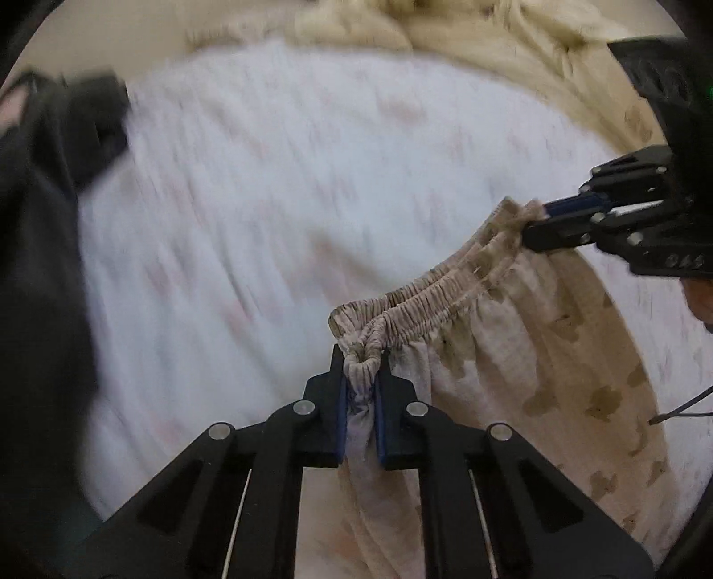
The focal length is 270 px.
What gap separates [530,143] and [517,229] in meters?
0.29

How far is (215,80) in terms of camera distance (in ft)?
1.40

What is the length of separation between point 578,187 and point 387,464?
0.40 m

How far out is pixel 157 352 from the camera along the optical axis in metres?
0.17

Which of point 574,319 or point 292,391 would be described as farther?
point 292,391

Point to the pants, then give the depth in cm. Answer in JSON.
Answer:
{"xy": [512, 355], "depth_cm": 13.2}

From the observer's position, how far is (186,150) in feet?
0.97

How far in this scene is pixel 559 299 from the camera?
0.13 meters

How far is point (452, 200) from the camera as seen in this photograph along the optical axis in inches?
9.63

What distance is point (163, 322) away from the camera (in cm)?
18.0

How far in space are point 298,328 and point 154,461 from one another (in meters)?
0.16

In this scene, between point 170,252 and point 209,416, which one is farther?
point 170,252

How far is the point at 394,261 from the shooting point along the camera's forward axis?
0.21 m

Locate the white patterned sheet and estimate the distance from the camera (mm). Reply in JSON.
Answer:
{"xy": [268, 200], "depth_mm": 241}

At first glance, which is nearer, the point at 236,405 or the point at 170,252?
the point at 236,405

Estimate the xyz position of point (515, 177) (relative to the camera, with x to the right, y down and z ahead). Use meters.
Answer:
(0.182, -0.127, 0.264)

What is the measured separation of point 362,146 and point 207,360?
0.26 meters

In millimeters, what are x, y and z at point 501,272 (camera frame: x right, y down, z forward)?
(78, -8, 136)

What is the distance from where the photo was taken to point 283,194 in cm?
24.4
